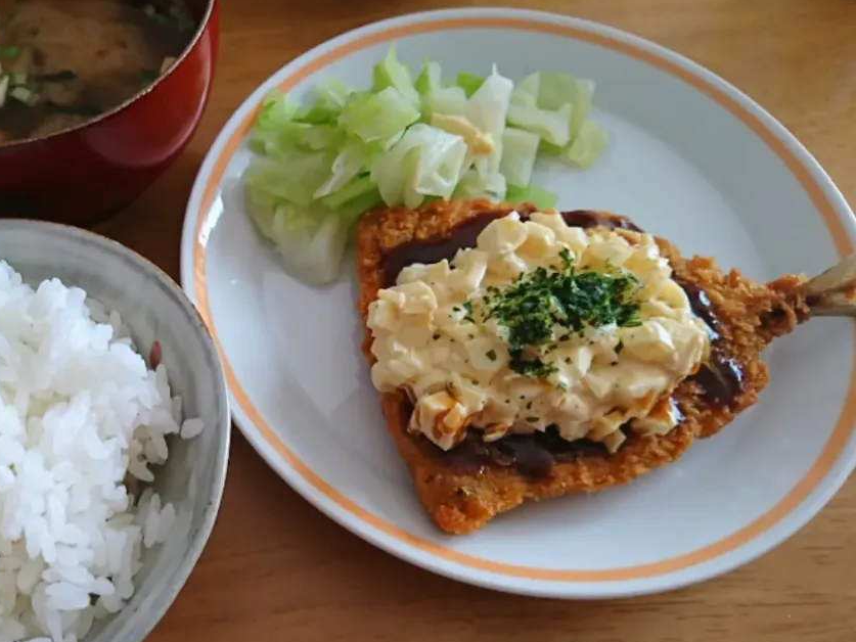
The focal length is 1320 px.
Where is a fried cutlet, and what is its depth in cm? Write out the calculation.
Location: (586, 470)
Edge pixels: (371, 363), (810, 314)
Span in pixels = sqrt((810 - 371)**2 + (363 - 314)**2) = 442 px
Physical span ~ 13.6 cm
Distance = focal length * physical span / span in pixels = 1320 * 13.6 / 442 = 40.6 cm
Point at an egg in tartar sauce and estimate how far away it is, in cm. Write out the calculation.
Location: (539, 336)
Edge pixels: (373, 342), (708, 330)
Span in pixels = sqrt((708 - 373)**2 + (342 - 330)**2) = 335 px
Physical span ~ 9.9 cm
Distance = focal length * physical span / span in pixels = 1320 * 9.9 / 335 = 39.0 cm
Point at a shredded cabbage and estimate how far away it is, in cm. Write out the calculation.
Location: (406, 150)
Edge pixels: (246, 190), (590, 104)
Span in pixels = sqrt((590 - 246)**2 + (190 - 104)**2) = 355 px
Physical span ~ 12.2 cm
Distance = focal length * physical span / span in pixels = 1320 * 12.2 / 355 = 45.4 cm
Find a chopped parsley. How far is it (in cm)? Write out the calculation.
Location: (557, 310)
Edge pixels: (467, 320), (637, 287)
Span in pixels = sqrt((637 - 467)**2 + (320 - 287)**2) = 173 px
Physical span ~ 5.2 cm
Distance = focal length * physical span / span in pixels = 1320 * 5.2 / 173 = 39.7 cm
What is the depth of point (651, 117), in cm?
48.4
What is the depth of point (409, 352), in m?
0.393
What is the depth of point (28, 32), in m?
0.424
